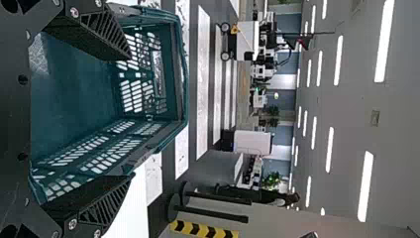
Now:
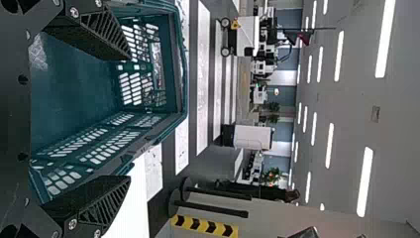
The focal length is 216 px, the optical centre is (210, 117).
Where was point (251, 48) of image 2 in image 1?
[250, 52]
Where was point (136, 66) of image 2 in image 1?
[137, 74]
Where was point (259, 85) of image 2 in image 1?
[258, 89]
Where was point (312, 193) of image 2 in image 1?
[313, 197]
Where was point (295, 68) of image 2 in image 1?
[295, 72]
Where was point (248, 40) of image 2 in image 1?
[247, 44]
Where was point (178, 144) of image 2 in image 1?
[178, 148]
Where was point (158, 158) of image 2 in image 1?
[158, 162]
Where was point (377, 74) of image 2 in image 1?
[377, 79]
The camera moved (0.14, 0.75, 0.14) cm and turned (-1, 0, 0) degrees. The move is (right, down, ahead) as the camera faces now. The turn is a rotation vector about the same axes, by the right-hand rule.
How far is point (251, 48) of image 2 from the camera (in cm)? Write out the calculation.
Match in image 1: (250, 52)
Lens distortion: small
Without the rotation = (250, 52) rotated by (1, 0, 0) degrees = (250, 48)
Parallax in x = 250 − 251 = -1 px, too small to triangulate
Estimated depth ≈ 408.9 cm
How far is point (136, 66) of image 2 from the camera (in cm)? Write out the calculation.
Match in image 1: (137, 74)
Lens distortion: small
Without the rotation = (137, 74) rotated by (1, 0, 0) degrees = (137, 70)
Parallax in y = 70 − 66 = 4 px, too small to triangulate
Estimated depth ≈ 42.1 cm
